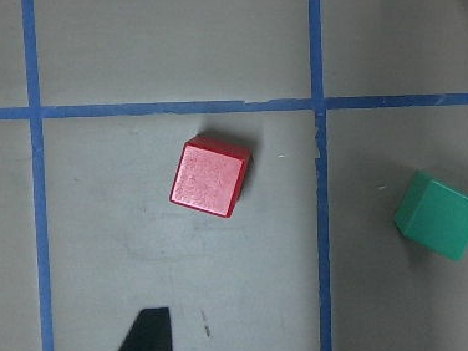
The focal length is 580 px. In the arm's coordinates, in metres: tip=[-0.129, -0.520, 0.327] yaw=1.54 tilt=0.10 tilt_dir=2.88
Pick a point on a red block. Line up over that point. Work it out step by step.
Red block: pixel (210, 173)
Going straight down, the gripper lands at: (307, 171)
Offset right in the picture: about -0.075 m
Offset up in the picture: about 0.007 m
Picture right, in the arm's axes = (cos(yaw), sin(yaw)) = (cos(1.54), sin(1.54)) = (0.031, 1.000)
Picture up, in the arm's axes = (-sin(yaw), cos(yaw)) = (-1.000, 0.031)
Move = offset right * picture right + offset up * picture up = -0.075 * (0.031, 1.000) + 0.007 * (-1.000, 0.031) = (-0.009, -0.075) m
New position = tip + move = (-0.129, -0.520) + (-0.009, -0.075) = (-0.138, -0.595) m
Distance to move = sqrt((-0.009)^2 + (-0.075)^2) = 0.076 m
Lined up before moving (within 0.02 m)? 0.076 >= 0.02, so no
